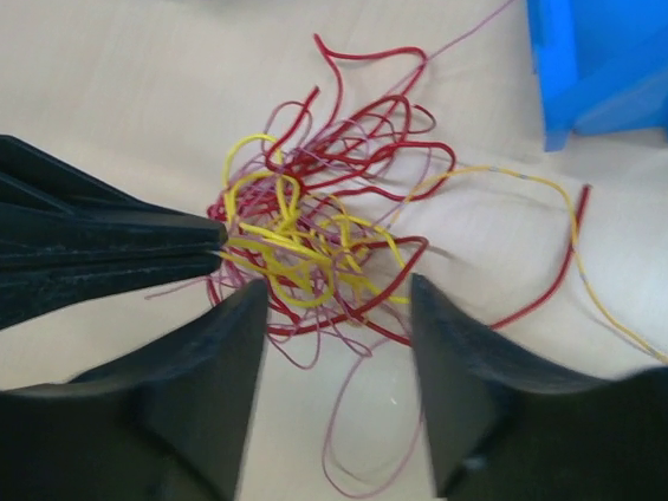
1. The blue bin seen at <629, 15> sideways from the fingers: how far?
It comes to 14.9cm right.
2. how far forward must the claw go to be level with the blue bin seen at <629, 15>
15.6cm forward.
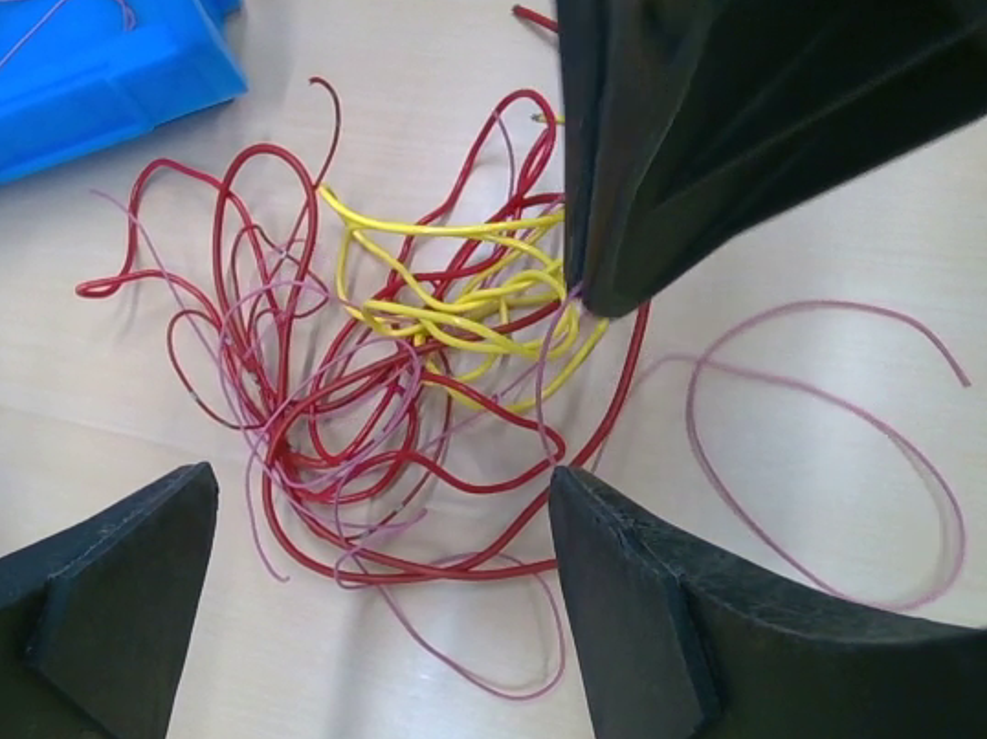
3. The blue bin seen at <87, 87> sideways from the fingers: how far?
It comes to 10.8cm left.
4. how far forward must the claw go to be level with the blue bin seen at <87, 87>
16.5cm forward.
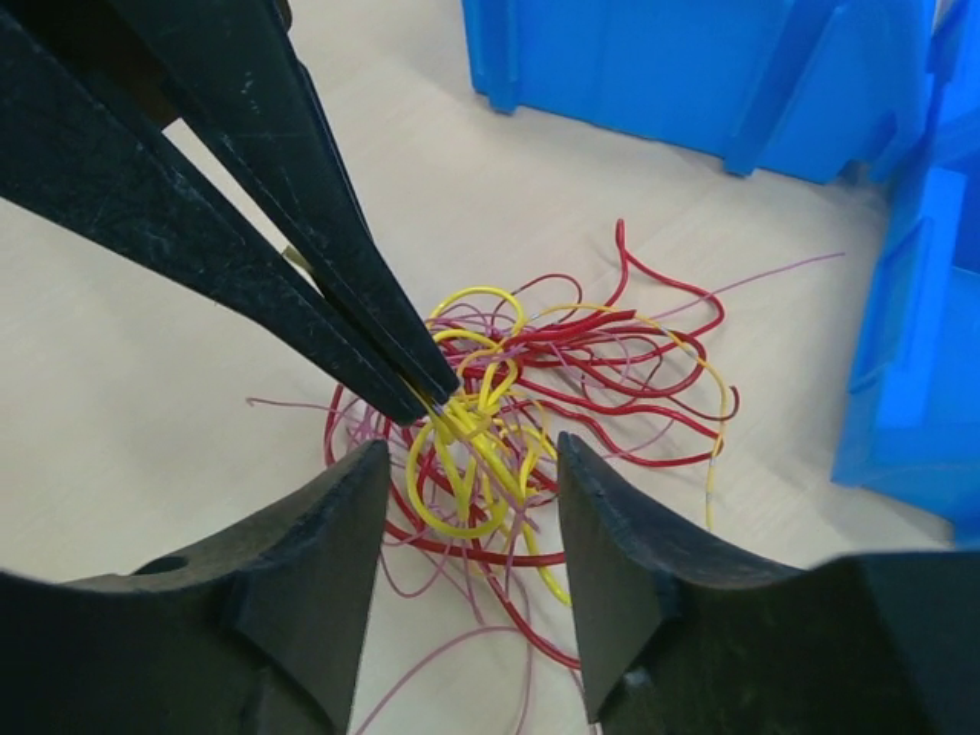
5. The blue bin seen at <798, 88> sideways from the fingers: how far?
It comes to 14.1cm right.
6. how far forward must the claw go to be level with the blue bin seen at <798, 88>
18.4cm forward.
